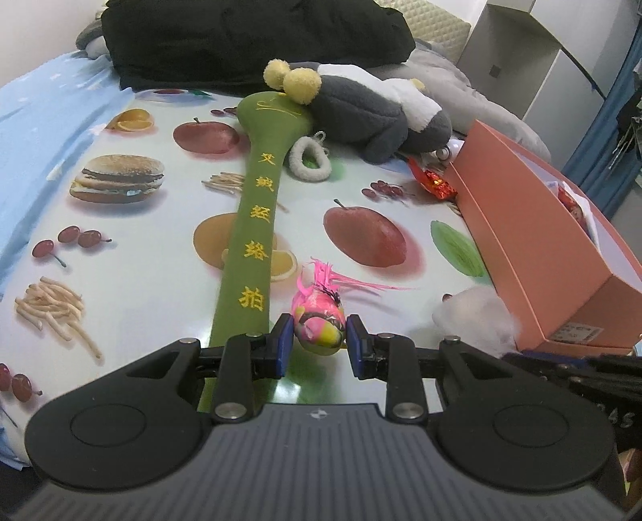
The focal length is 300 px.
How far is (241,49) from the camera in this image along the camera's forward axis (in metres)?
0.40

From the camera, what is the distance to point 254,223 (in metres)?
0.20

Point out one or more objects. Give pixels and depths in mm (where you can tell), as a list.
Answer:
- red foil wrapper (433, 182): 397 mm
- white cabinet (517, 64): 1476 mm
- black garment (249, 36): 399 mm
- long green plush massage stick (257, 224): 203 mm
- white fluffy ring (309, 158)
- grey pillow (474, 100): 649 mm

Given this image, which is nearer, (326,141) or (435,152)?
(326,141)

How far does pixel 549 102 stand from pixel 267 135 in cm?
211.6

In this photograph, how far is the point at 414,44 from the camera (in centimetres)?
53.5

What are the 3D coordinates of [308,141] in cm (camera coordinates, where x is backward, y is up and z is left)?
(-33.0, 12.8, 1.4)

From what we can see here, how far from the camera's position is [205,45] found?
1.239 feet

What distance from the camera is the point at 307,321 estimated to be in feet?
0.47

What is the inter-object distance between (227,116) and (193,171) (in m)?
0.15

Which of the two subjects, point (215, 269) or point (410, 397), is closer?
point (410, 397)

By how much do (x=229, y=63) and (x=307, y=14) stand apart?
198 mm

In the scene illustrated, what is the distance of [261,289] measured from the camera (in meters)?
0.17

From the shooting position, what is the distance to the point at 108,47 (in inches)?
14.74

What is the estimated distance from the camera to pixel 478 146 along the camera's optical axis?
378mm

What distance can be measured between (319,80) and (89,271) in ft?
1.01

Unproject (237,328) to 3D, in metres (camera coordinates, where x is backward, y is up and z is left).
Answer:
(-0.148, -0.039, 0.043)

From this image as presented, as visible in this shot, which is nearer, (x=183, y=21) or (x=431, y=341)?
(x=431, y=341)
